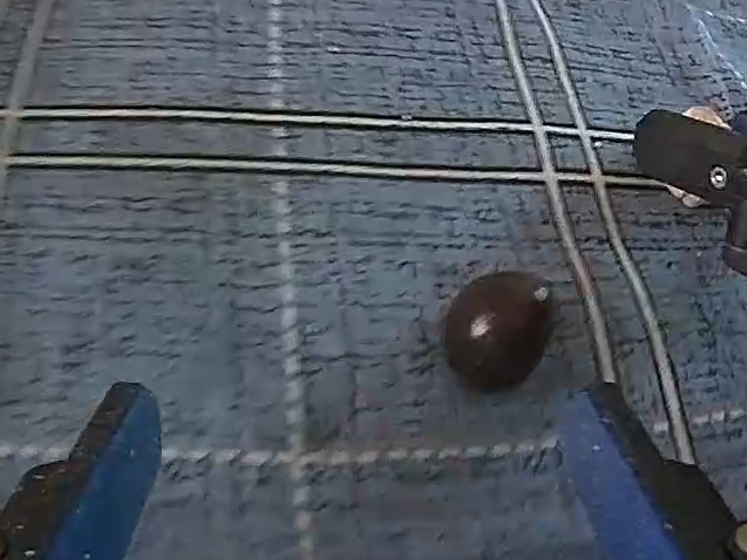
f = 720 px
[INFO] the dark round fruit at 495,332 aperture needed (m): 0.023
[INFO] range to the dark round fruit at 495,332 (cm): 13.7
